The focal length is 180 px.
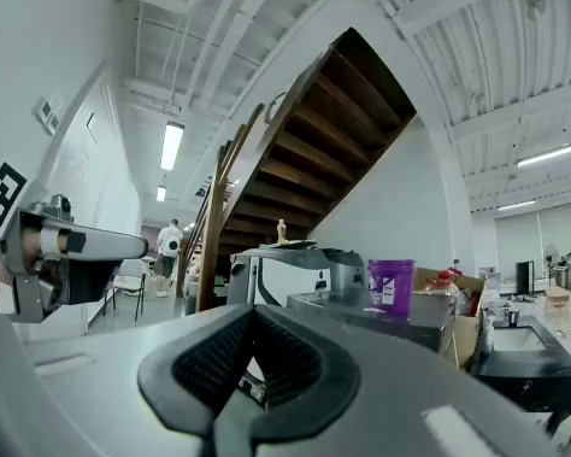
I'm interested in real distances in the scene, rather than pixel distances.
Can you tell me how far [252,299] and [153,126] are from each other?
7.904ft

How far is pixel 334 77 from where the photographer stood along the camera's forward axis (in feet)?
3.90

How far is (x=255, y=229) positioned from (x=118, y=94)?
206.1 centimetres

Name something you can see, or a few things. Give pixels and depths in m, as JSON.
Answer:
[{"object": "wooden staircase", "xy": [331, 141], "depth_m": 1.590}]

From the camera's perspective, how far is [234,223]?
6.678ft

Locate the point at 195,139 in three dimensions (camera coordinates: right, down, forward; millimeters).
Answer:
(-1278, -1301, 2249)

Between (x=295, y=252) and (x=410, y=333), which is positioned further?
(x=295, y=252)

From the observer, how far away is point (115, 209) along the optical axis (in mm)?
1817

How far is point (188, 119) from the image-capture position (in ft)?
6.07

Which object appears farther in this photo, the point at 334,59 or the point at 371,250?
the point at 371,250

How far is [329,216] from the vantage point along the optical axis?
2.33 metres

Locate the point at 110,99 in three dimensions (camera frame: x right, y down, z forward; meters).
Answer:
(-1.393, -1.052, 0.852)

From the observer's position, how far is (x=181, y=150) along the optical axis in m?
2.45

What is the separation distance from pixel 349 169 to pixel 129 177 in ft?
10.49

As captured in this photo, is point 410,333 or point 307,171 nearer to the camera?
point 410,333

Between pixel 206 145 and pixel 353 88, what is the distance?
212.2cm

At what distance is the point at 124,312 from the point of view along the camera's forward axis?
1801 mm

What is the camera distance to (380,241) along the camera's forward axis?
5.930 ft
